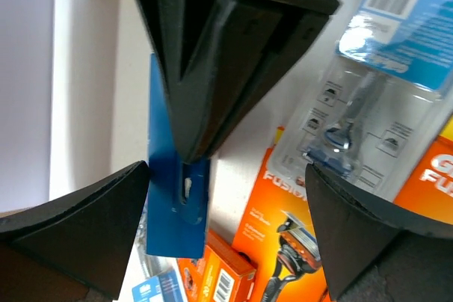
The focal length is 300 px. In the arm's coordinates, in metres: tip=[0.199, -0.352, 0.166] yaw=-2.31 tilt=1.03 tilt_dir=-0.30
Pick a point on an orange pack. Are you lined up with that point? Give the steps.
Orange pack: at (276, 243)
Spot straight below the gripper: (227, 168)
Gap right in the image ≈ -0.042 m (as if seen from straight overhead; perspective puts the point's pixel right of the landing spot)
Gap up in the image ≈ -0.086 m
Image right, in the arm's axes = (cos(yaw), sin(yaw)) = (cos(-2.31), sin(-2.31)) = (-0.674, -0.739)
Image up, in the arm's axes = (-sin(yaw), cos(yaw)) = (0.739, -0.674)
Move = gap right · image right + gap up · image up = -0.042 · (-0.674, -0.739) + (-0.086) · (0.739, -0.674) = (-0.035, 0.089) m
Target = tip + move = (0.199, -0.352) + (-0.035, 0.089) = (0.164, -0.263) m
Distance to move = √((-0.035)² + 0.089²) = 0.096 m
Lined up (within 0.02 m)? 0.096 ≥ 0.02, so no
